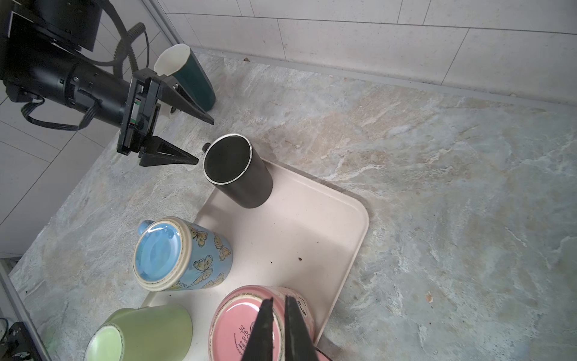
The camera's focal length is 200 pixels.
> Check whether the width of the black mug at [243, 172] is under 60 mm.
No.
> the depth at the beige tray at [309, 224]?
322 mm.
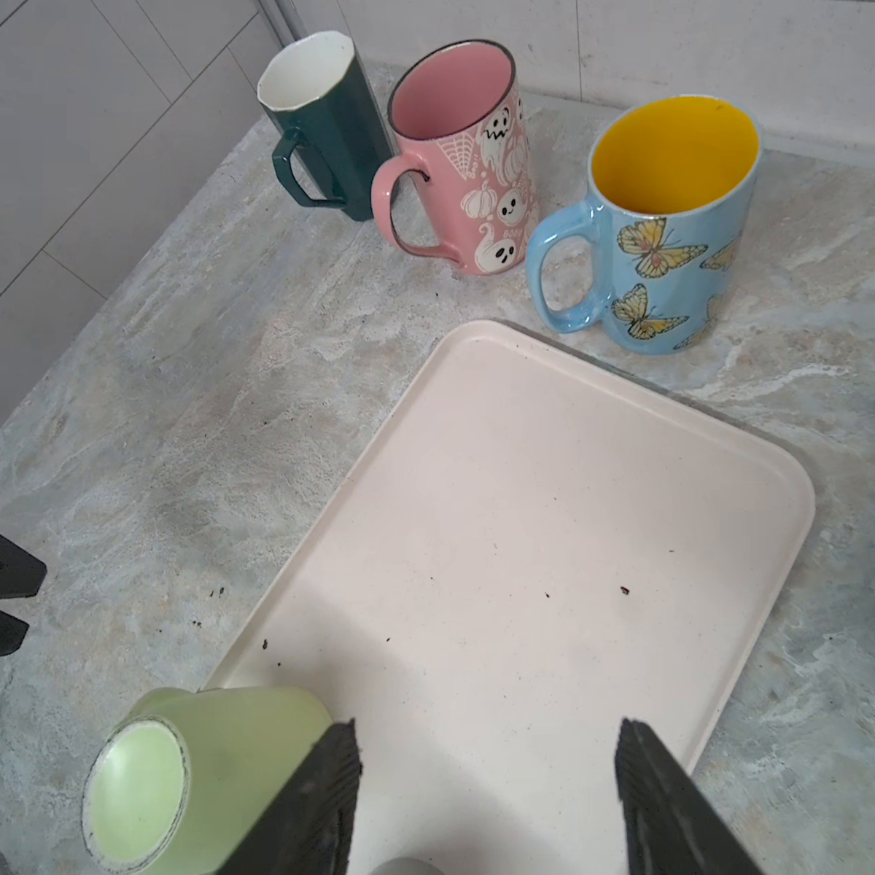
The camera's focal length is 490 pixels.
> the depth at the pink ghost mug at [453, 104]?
356 mm.
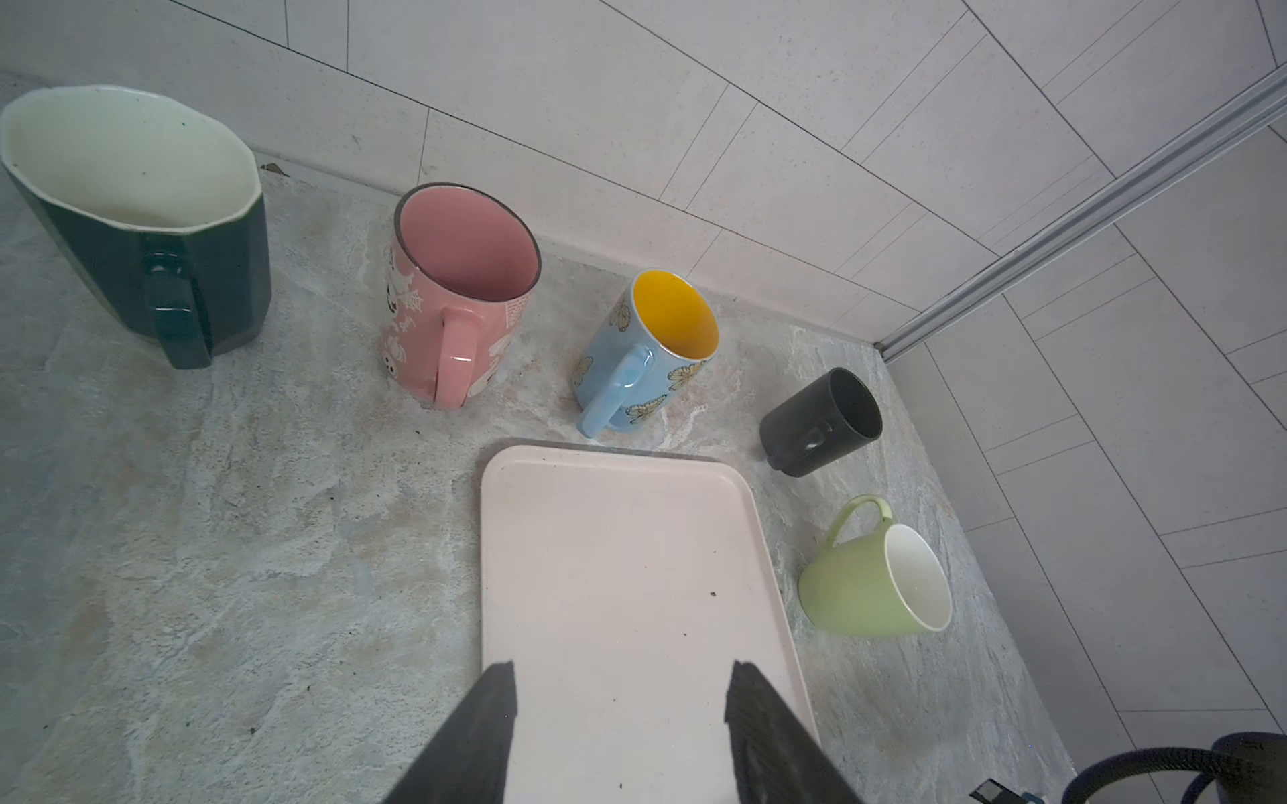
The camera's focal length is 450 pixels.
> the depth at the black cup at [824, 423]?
451 mm.
